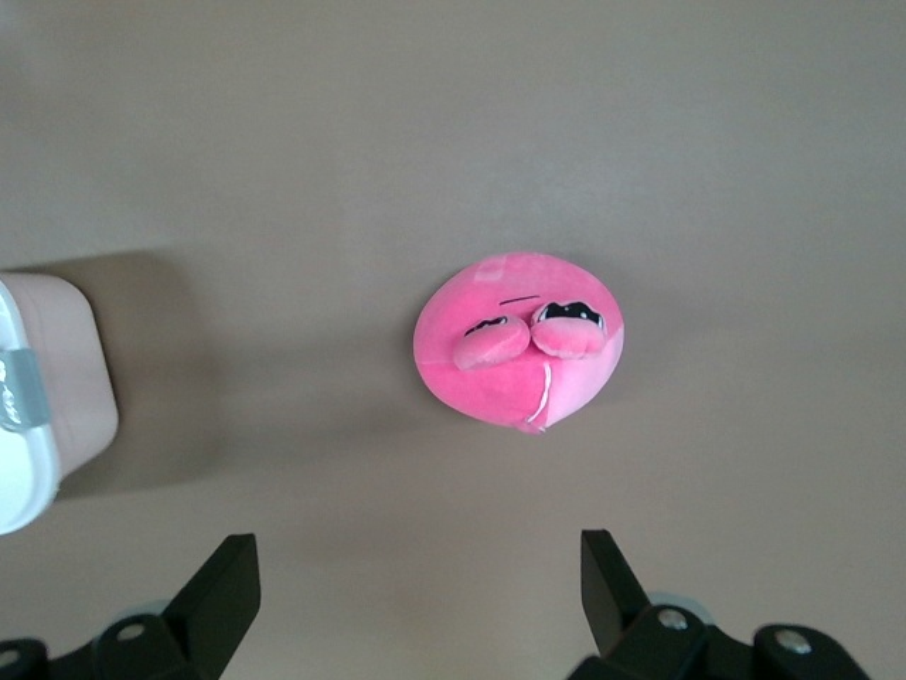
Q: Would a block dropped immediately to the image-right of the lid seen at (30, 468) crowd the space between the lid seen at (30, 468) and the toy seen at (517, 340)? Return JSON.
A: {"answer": "yes"}
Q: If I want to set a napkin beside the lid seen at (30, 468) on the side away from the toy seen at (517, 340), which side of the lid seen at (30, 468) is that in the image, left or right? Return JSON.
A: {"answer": "left"}
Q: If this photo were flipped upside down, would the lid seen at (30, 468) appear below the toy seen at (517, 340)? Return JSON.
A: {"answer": "no"}
